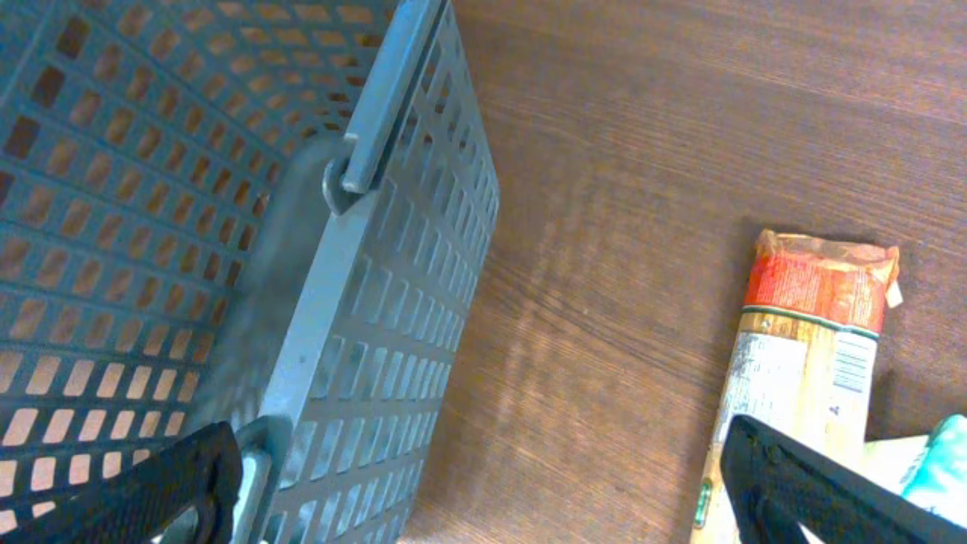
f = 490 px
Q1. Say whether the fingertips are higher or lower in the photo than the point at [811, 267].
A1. Lower

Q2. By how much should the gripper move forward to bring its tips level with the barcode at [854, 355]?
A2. 19.9 cm

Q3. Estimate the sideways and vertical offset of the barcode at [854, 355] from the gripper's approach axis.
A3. Right: 24.9 cm and down: 12.2 cm

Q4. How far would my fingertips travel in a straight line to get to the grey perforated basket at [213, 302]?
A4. 42.7 cm

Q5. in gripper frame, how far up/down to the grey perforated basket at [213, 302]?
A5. Down: 14.7 cm

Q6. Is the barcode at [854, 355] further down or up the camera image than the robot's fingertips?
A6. Up

